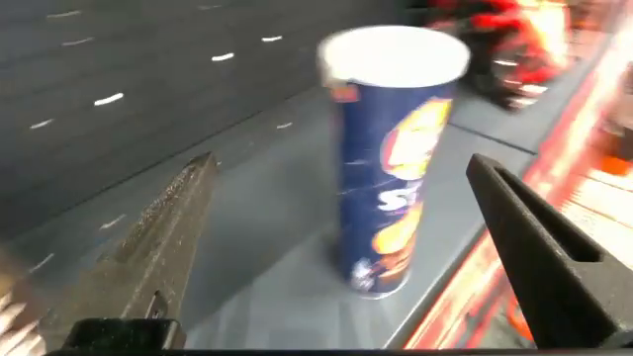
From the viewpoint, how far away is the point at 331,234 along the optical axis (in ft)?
1.069

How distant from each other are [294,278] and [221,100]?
0.190 m

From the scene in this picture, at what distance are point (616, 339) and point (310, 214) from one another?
0.292 m

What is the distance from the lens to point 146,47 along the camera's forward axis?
0.882 feet

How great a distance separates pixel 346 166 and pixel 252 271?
0.527 feet

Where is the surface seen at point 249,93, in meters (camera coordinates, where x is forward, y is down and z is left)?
(0.338, -0.092, 0.070)

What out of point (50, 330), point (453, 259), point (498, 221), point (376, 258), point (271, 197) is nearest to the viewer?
point (50, 330)

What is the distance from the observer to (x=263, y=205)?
1.174 feet

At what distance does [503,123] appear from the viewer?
465mm

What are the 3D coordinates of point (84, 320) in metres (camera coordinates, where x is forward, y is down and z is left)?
(0.064, 0.028, 0.047)

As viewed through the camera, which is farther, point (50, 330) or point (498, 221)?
point (498, 221)

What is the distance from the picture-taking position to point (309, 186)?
0.378 meters

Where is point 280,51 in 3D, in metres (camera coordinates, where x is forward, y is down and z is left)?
(0.338, -0.136, 0.038)

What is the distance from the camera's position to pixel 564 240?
85mm

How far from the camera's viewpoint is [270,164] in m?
0.405

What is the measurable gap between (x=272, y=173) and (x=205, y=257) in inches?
5.14

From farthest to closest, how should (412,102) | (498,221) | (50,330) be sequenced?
(412,102) > (498,221) > (50,330)

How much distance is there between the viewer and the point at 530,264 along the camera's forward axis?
0.088 meters

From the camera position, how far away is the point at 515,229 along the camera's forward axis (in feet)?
0.312

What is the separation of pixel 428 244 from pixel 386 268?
0.316ft

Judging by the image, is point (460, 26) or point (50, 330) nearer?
point (50, 330)

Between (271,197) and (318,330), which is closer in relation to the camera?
(318,330)

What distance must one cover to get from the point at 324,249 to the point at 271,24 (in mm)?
227
